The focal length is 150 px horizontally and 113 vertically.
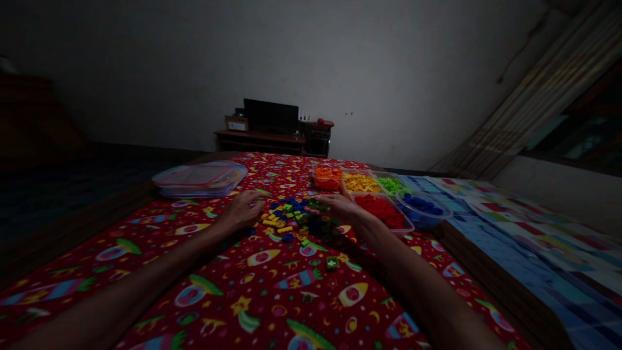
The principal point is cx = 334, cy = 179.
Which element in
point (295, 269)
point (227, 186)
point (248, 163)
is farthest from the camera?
point (248, 163)

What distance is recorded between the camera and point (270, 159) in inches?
29.28

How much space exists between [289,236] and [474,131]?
2.78 m

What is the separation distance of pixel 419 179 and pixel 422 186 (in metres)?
0.23

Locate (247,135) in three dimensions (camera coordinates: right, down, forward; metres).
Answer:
(-0.889, -0.599, 1.567)

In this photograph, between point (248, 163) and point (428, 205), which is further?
point (248, 163)

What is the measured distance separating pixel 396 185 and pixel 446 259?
12.15 inches

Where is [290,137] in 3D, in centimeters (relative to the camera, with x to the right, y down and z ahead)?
(-50.3, -65.5, 177.1)

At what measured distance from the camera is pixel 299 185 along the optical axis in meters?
0.55

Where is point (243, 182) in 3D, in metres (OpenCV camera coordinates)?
(-0.301, 0.012, 0.507)

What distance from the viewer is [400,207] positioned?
427 millimetres

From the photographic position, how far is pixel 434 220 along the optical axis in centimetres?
42.0

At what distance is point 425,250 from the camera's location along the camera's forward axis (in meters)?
0.36

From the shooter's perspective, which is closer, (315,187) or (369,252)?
(369,252)

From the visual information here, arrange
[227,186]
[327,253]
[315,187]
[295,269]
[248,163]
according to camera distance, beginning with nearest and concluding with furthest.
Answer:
[295,269], [327,253], [227,186], [315,187], [248,163]

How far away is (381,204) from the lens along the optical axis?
0.42 m

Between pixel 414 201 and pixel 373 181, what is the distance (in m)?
0.17

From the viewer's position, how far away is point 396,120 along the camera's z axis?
1903mm

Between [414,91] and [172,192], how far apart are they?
2270mm

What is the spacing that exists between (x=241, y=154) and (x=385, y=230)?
30.61 inches

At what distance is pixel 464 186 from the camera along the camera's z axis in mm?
1574

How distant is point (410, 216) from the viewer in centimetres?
41.1

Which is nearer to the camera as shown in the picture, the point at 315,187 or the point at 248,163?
the point at 315,187
